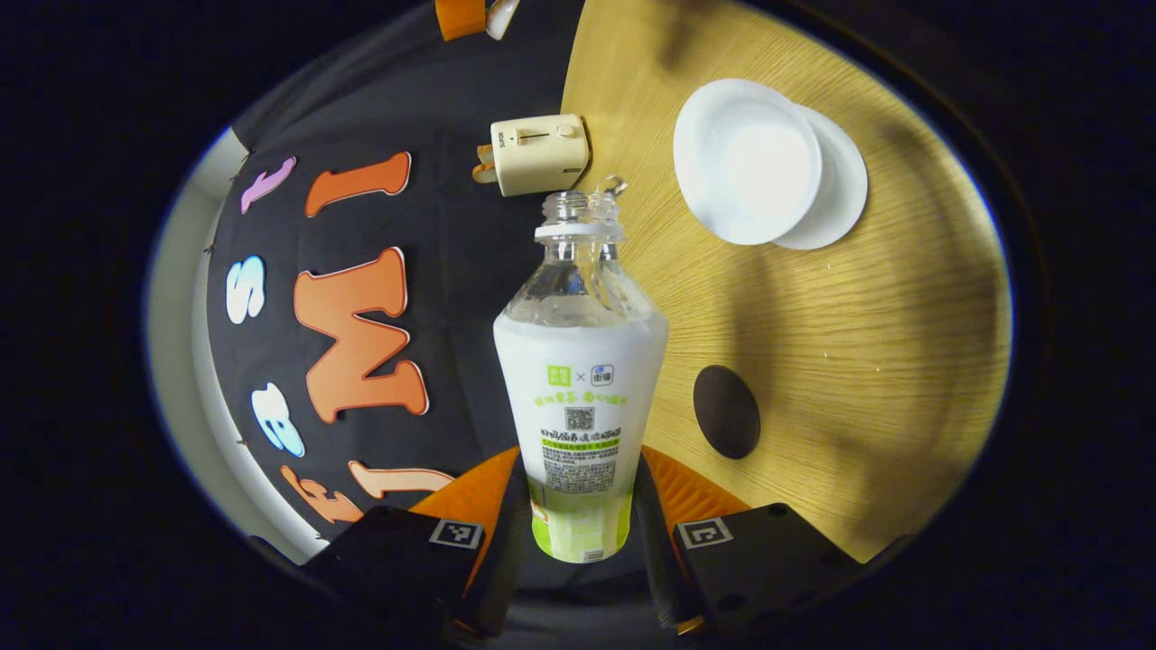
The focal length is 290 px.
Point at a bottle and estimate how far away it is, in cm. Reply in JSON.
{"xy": [580, 326], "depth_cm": 7.6}
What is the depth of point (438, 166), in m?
0.409
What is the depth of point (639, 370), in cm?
8.2
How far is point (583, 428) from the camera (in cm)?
8.3
